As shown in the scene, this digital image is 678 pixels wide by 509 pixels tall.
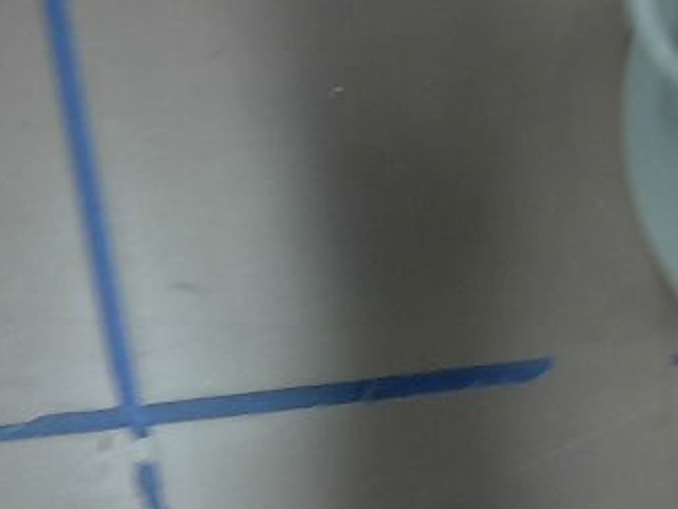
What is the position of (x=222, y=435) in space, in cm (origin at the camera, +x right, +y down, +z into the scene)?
(-5.2, 8.0, 42.1)

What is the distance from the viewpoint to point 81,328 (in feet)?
1.35

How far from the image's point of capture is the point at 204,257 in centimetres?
40.4

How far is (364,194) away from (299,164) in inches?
1.20

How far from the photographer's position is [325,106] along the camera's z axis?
15.36 inches

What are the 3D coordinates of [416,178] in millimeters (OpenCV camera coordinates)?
(33, -32, 397)

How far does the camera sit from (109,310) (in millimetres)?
409

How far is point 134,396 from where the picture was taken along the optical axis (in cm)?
41.8

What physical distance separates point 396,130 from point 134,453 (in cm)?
18.5

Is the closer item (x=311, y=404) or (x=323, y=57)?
(x=323, y=57)

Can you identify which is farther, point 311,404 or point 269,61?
point 311,404

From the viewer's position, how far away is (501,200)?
399 mm

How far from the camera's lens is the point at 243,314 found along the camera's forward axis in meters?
0.41

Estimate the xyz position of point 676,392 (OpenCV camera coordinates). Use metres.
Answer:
(0.148, 0.060, 0.416)

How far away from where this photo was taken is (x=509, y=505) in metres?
0.43

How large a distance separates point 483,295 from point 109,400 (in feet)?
0.56

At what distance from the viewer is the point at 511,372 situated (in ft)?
1.36

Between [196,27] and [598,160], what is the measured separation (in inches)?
7.00

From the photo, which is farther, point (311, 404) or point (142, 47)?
point (311, 404)

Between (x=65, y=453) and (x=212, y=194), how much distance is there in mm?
135

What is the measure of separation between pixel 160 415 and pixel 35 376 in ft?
0.19
